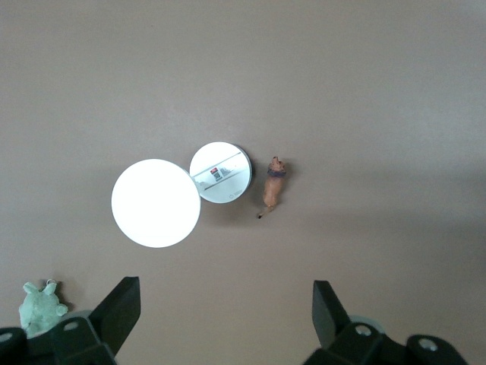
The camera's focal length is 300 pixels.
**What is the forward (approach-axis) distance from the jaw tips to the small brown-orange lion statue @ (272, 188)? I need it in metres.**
Approximately 0.371 metres.

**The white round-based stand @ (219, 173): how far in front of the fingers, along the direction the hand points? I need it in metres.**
About 0.416 metres along the axis.

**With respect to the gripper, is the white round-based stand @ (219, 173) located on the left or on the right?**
Left, as far as I can tell.

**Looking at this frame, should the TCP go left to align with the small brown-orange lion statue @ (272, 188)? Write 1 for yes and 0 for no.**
0

